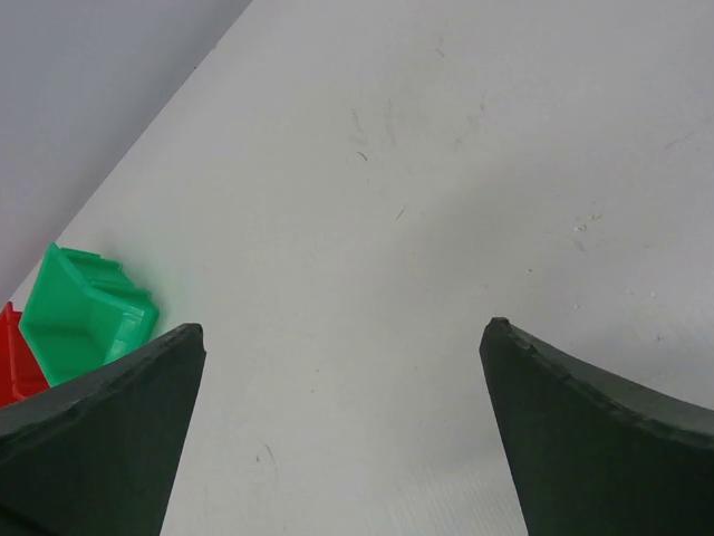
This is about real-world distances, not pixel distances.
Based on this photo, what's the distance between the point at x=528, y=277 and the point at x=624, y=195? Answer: 7.3 cm
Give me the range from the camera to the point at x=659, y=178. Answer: 27.7 cm
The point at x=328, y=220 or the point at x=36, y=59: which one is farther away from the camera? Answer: The point at x=36, y=59
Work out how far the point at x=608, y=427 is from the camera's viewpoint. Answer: 8.0 cm
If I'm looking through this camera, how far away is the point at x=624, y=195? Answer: 28.6 cm
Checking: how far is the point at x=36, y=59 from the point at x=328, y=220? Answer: 41.8 cm
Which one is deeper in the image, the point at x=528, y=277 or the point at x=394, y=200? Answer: The point at x=394, y=200
